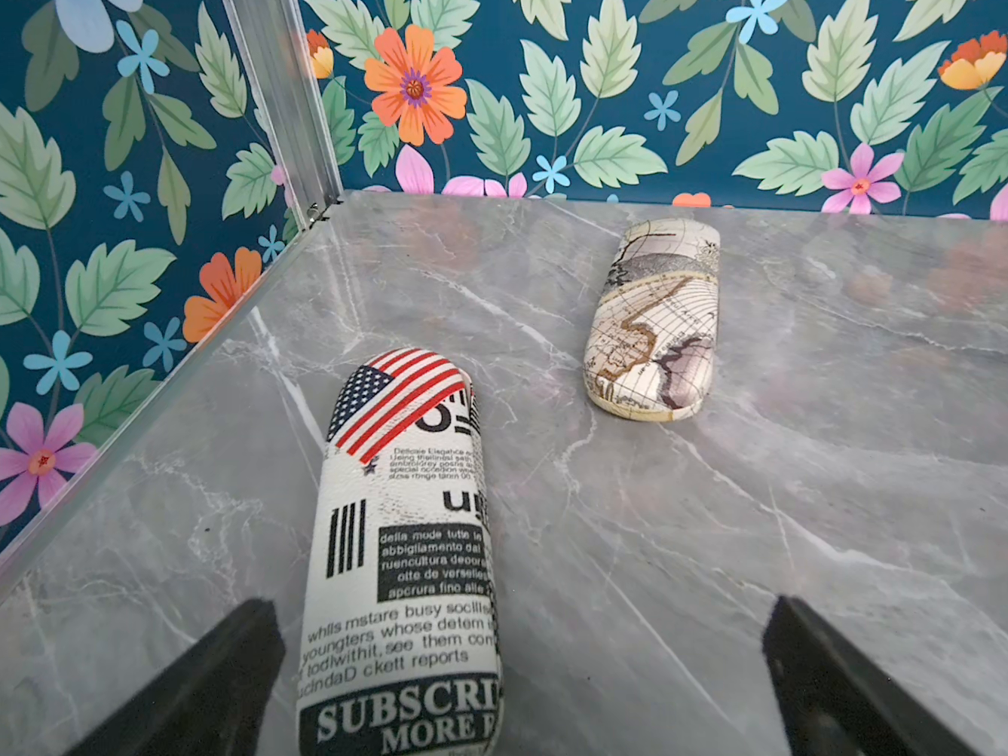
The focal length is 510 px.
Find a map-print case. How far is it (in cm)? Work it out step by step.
Position in the image: (657, 316)
Endpoints: (595, 314), (717, 324)
Size in the image = √((717 - 595)² + (324 - 314)²) = 122 px
Real size ≈ 5.9 cm
Depth = focal length × real size / size in the image = 510 × 5.9 / 122 = 24.7 cm
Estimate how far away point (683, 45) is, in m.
0.368
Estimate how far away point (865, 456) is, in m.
0.236
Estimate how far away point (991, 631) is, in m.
0.180
